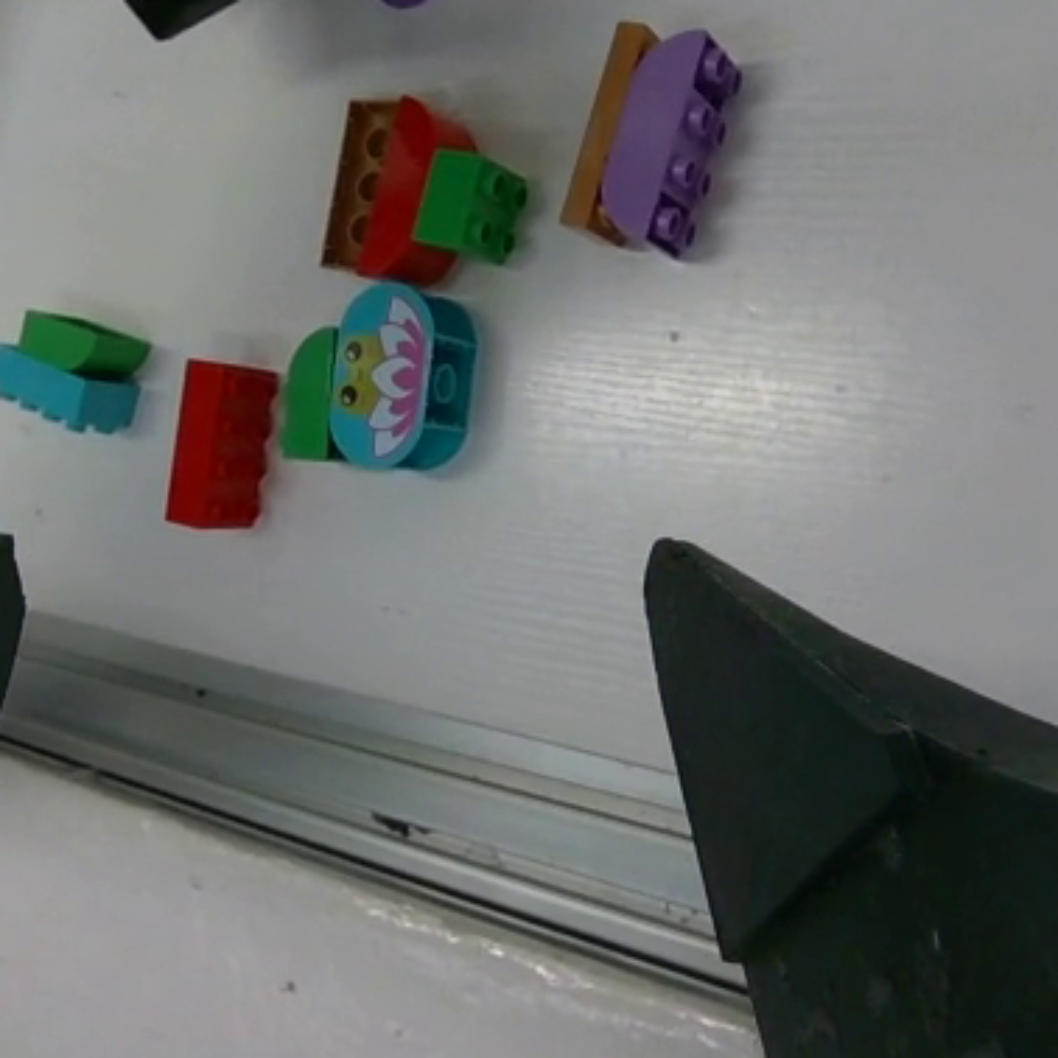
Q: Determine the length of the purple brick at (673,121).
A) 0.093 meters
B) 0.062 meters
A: B
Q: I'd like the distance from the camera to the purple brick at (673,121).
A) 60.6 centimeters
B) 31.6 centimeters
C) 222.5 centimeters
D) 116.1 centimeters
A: B
